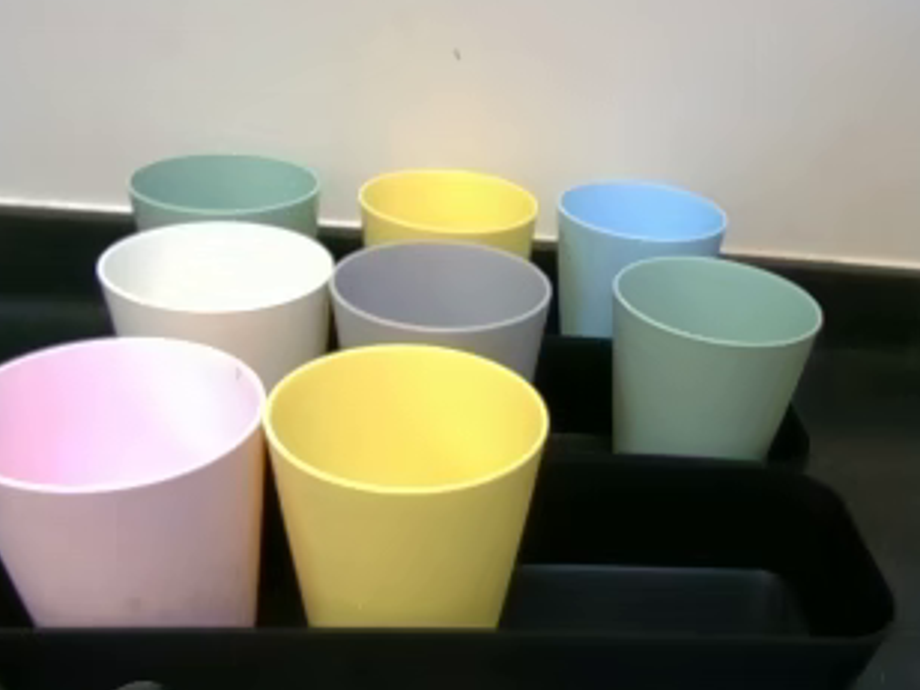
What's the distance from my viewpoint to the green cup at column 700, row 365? approx. 322 millimetres
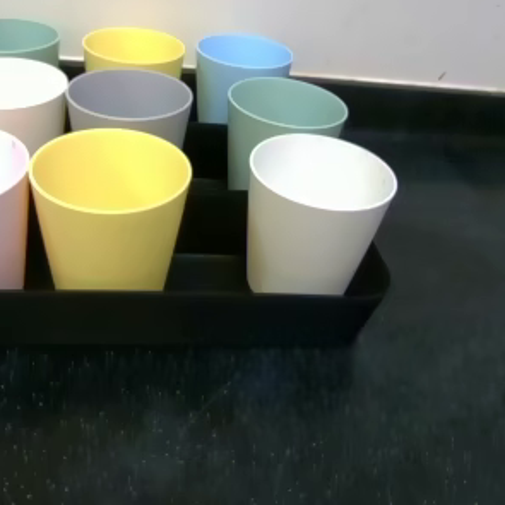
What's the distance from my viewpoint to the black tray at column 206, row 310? approx. 262 millimetres
